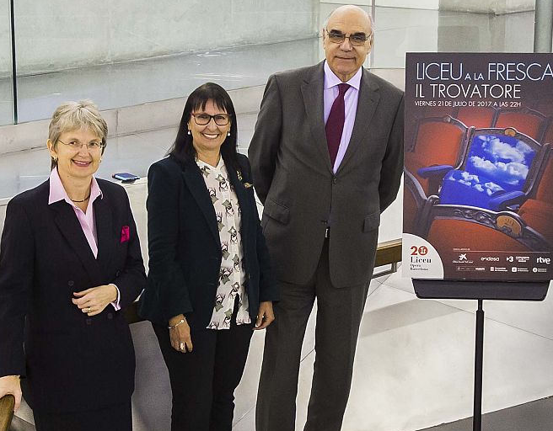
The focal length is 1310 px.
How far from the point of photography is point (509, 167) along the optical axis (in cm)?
466

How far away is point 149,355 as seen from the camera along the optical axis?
5400mm

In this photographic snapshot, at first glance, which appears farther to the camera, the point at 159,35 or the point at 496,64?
the point at 159,35

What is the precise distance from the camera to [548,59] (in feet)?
15.1

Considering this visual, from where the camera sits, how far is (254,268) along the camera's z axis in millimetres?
4526

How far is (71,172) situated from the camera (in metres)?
4.17

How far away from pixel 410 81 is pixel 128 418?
5.02 feet

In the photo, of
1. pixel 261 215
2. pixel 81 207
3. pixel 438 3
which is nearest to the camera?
pixel 81 207

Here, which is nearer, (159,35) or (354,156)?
(354,156)

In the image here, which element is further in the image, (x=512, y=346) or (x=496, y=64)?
(x=512, y=346)

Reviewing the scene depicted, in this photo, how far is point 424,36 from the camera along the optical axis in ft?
21.6

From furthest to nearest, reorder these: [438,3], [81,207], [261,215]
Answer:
[438,3] > [261,215] > [81,207]

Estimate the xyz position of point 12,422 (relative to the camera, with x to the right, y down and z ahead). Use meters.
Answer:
(-1.00, 0.79, 5.06)

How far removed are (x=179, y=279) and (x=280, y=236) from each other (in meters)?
0.51

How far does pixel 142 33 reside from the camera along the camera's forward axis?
5604mm

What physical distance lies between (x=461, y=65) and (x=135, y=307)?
1444 mm

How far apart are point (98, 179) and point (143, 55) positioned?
1381mm

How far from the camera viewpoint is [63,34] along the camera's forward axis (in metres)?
5.38

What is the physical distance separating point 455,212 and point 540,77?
568mm

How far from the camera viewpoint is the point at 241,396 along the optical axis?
18.2 feet

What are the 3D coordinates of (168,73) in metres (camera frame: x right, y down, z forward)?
(-0.46, -0.60, 5.68)

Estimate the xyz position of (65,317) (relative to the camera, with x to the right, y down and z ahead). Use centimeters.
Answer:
(-67, 33, 422)

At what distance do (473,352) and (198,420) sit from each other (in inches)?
76.5
